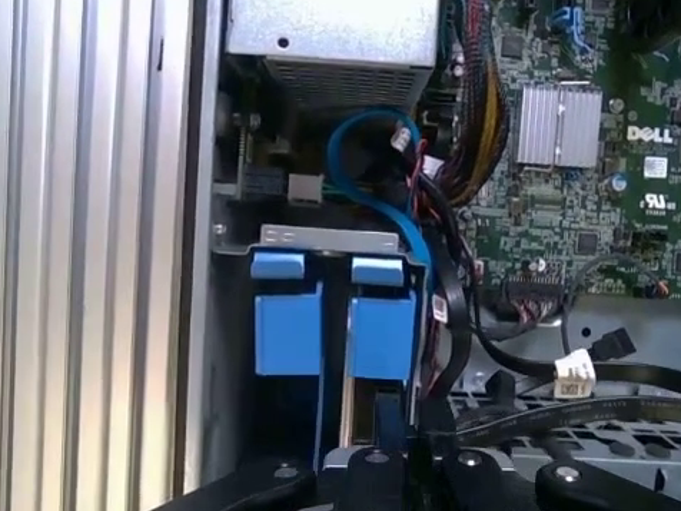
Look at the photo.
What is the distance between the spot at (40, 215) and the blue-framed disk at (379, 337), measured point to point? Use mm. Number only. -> 253
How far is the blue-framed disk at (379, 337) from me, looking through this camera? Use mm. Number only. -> 183
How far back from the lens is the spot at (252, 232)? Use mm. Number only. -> 219
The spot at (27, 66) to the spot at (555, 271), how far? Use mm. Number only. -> 328
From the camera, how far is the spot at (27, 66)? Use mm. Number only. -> 335
